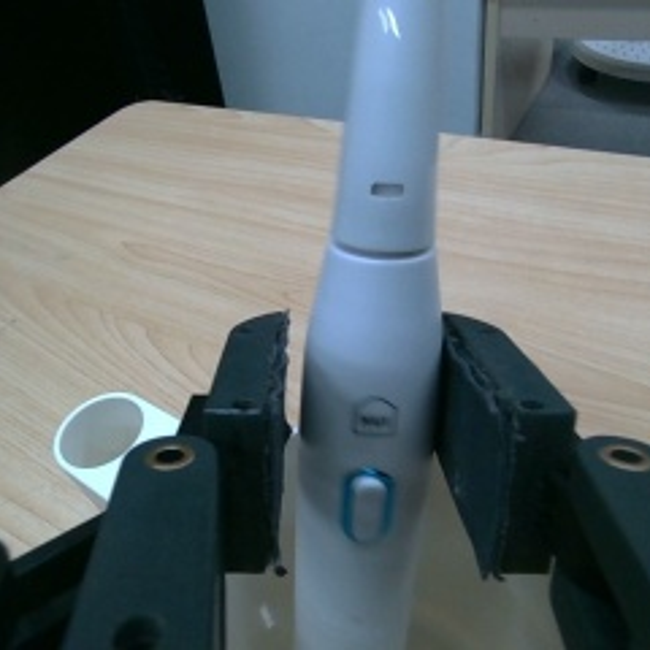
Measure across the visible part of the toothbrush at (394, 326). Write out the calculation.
True span ≈ 2.0 cm
Edges: (310, 319), (442, 331)
Span in the image = √((442 - 310)² + (331 - 319)²) = 133 px
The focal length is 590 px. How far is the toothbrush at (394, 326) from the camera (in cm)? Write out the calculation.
Distance from the camera = focal length × true span / span in the image = 590 × 2.0 / 133 = 8.9 cm
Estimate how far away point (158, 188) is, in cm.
41.4
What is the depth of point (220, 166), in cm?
42.3
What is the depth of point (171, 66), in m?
1.362
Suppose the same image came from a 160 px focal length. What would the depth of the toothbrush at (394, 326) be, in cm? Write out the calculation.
Distance from the camera = focal length × true span / span in the image = 160 × 2.0 / 133 = 2.4 cm
